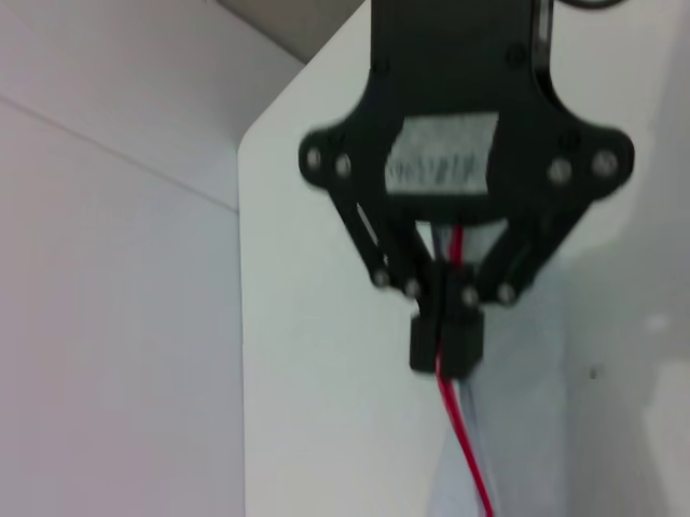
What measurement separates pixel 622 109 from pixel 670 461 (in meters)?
0.183

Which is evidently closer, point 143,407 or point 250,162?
point 143,407

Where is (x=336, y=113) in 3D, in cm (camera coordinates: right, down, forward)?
(-0.1, -13.4, 59.3)

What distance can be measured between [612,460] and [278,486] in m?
0.268

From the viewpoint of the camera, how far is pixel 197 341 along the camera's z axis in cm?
56.8

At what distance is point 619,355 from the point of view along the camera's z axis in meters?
0.317

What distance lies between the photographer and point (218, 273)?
628 mm

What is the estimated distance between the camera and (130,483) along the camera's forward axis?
45.5cm

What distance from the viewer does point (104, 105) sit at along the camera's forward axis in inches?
24.14

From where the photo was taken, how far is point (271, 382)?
0.550m

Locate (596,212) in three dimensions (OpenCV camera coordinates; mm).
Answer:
(137, -26, 350)

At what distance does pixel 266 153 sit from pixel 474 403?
39.7cm

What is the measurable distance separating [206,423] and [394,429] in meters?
0.181

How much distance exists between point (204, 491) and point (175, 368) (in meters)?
0.099

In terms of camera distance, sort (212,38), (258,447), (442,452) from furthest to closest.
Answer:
(212,38) > (258,447) > (442,452)

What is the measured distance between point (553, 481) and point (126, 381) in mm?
314

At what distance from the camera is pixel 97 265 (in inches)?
20.70

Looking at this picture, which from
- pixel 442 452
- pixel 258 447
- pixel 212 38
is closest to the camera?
pixel 442 452

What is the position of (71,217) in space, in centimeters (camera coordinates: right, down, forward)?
(-21.2, -3.5, 52.8)

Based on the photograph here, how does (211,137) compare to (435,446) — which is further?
(211,137)

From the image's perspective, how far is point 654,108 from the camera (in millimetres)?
341

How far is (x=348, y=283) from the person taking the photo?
50.6cm
